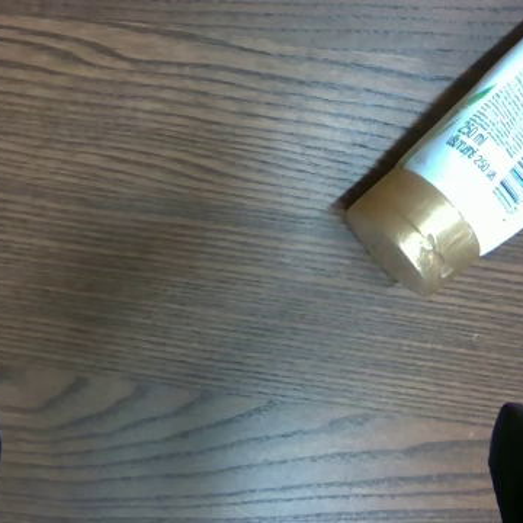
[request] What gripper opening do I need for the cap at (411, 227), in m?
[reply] Best guess: 0.046 metres.
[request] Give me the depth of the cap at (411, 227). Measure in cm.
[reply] Maybe 16.8 centimetres.
